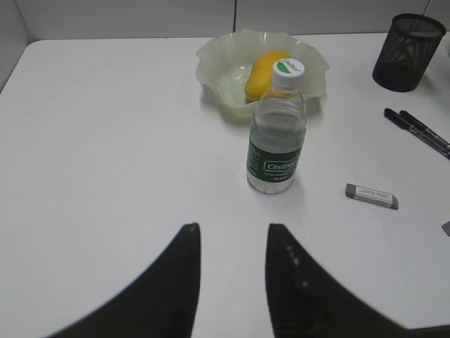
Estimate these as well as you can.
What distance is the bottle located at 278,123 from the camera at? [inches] Maybe 14.1 inches.
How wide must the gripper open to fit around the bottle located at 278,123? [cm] Something like 6.0 centimeters.
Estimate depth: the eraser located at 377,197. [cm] I'd estimate 42.7 centimeters.
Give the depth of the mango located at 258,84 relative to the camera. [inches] I'd say 20.7 inches.
